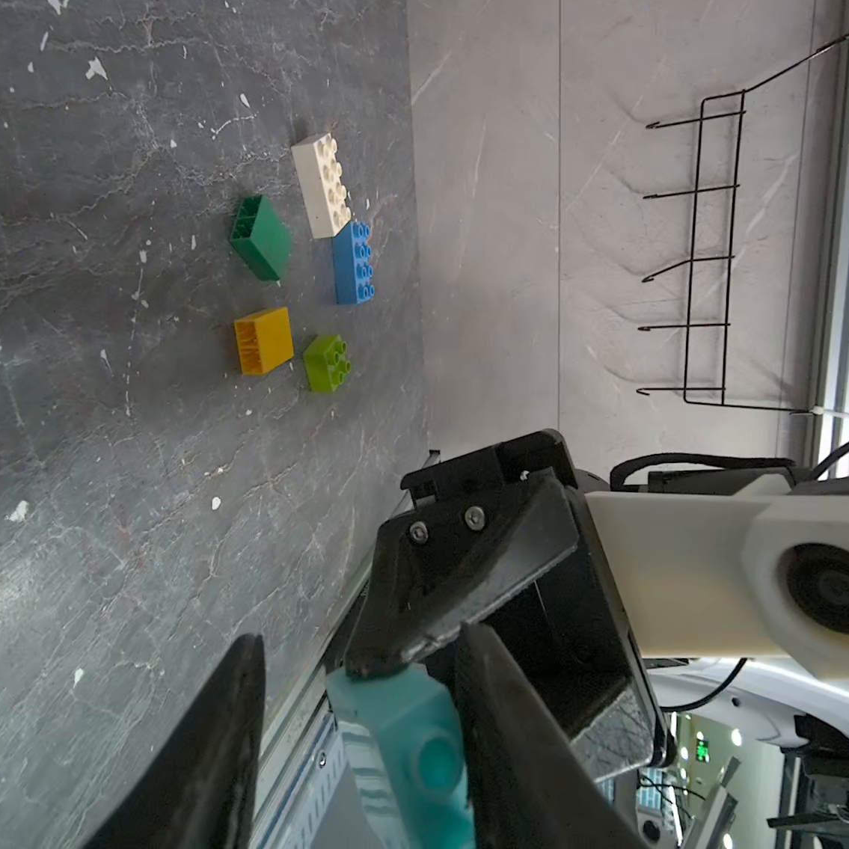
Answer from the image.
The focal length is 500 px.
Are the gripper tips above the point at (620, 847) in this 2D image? Yes
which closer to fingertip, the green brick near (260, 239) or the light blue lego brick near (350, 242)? The green brick
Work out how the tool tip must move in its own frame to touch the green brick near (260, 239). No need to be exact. 59 millimeters left, 24 millimeters up and 237 millimeters forward
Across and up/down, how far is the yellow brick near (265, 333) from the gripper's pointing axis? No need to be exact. 57 millimeters left and 25 millimeters down
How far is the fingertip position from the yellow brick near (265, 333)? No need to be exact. 229 millimeters
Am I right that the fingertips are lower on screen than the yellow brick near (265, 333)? Yes
